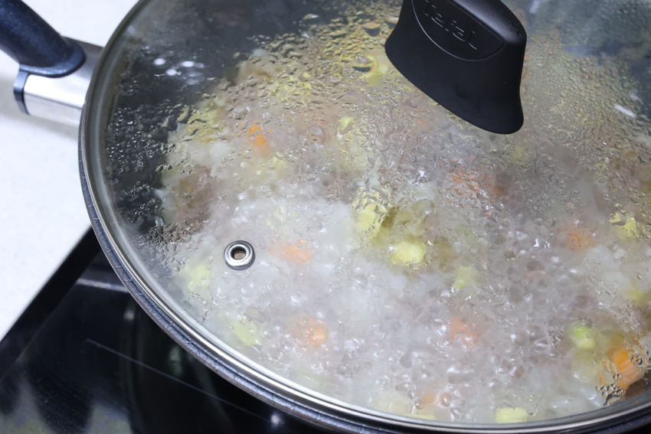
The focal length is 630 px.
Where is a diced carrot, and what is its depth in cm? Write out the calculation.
Position in the image: (624, 367)
Edge pixels: (616, 348), (631, 383)
Span in the image = sqrt((631 - 616)**2 + (383 - 348)**2) = 38 px
Physical span ~ 1.5 cm
Distance = focal length * physical span / span in the image = 630 * 1.5 / 38 = 24.9 cm
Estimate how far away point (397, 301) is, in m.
0.257
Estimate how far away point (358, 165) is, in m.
0.277
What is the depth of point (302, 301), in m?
0.258
